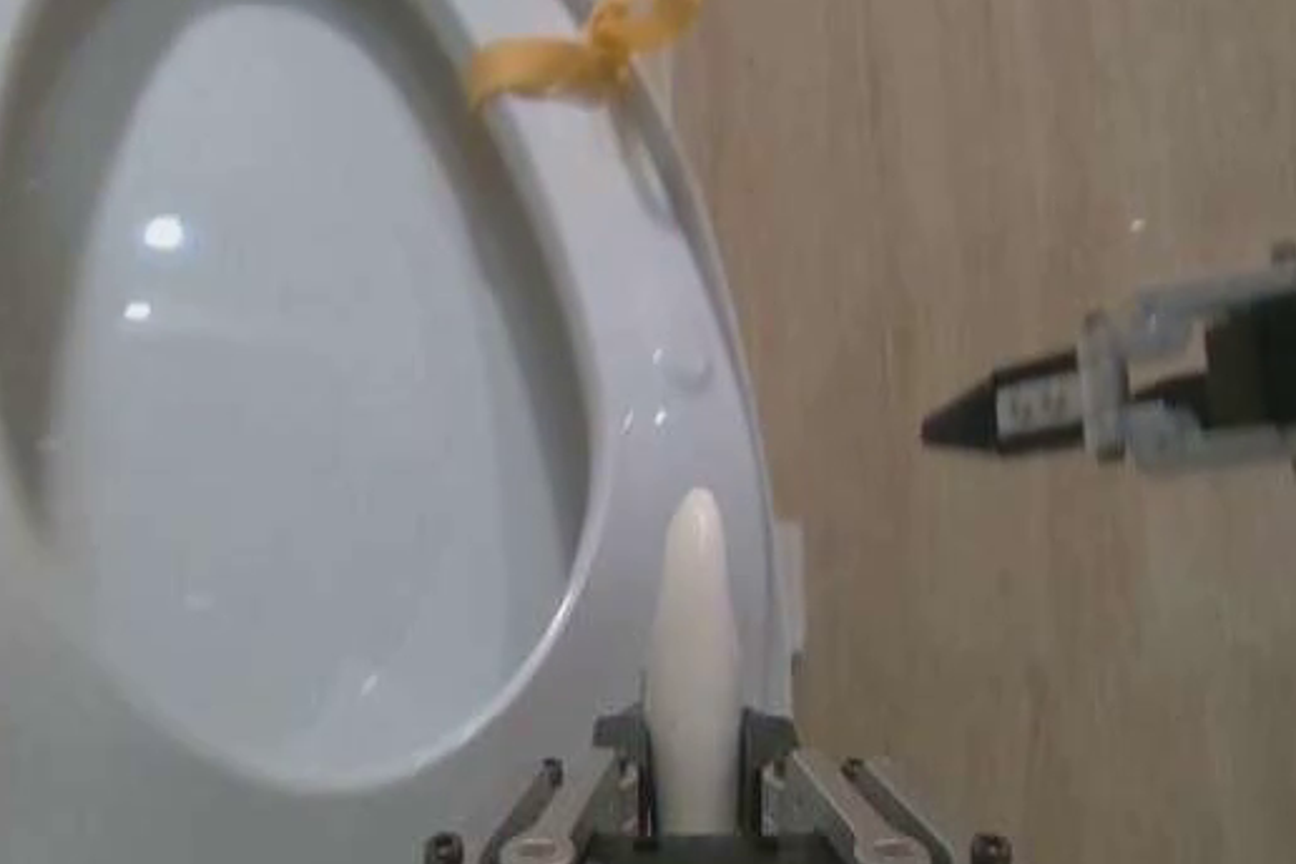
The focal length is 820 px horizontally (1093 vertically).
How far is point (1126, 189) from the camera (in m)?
0.526
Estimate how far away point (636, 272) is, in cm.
36.6
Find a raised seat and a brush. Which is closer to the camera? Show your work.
Raised seat: at (151, 827), depth ≈ 21.7 cm
Brush: at (694, 629), depth ≈ 18.8 cm
Depths: 18.8 < 21.7
Answer: brush
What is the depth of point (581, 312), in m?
0.342
